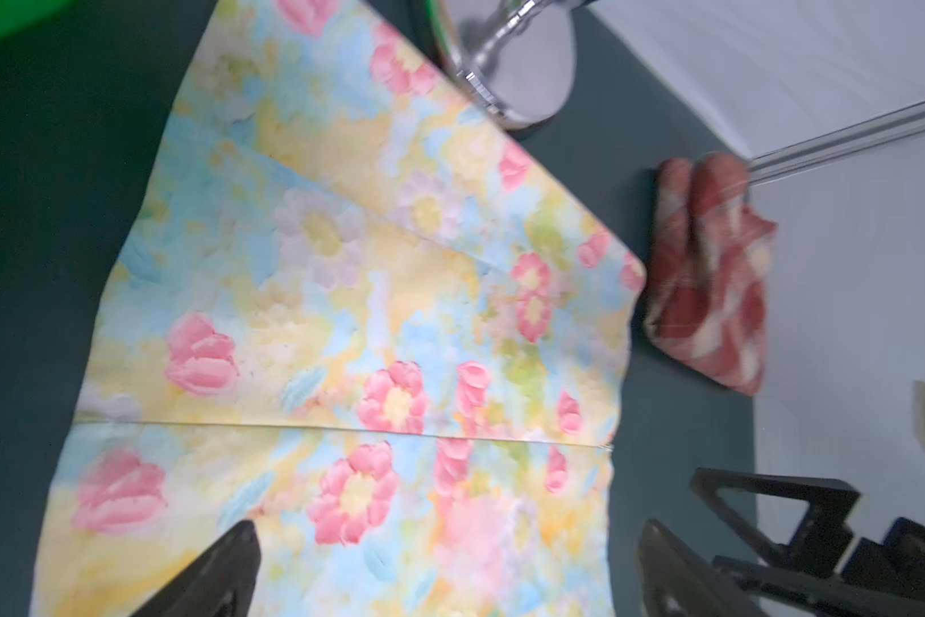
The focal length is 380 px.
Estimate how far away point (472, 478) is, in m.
0.256
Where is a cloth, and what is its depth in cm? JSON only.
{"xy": [358, 359], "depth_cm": 21.4}
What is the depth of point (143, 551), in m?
0.158
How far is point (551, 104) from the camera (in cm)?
29.3
